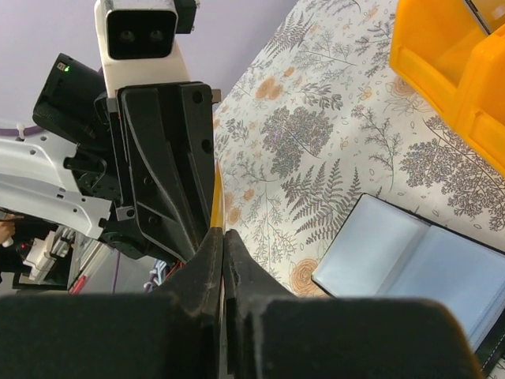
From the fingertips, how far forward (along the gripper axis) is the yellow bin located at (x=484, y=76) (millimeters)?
125

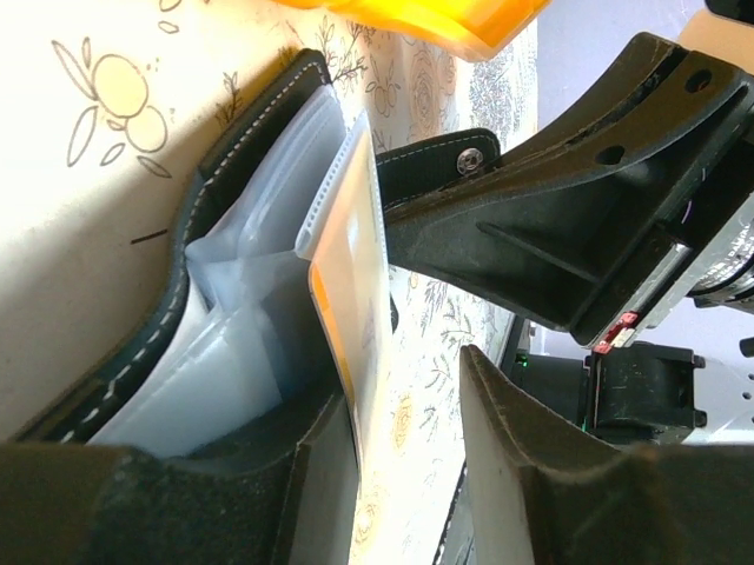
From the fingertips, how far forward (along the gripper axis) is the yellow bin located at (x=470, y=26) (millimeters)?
81

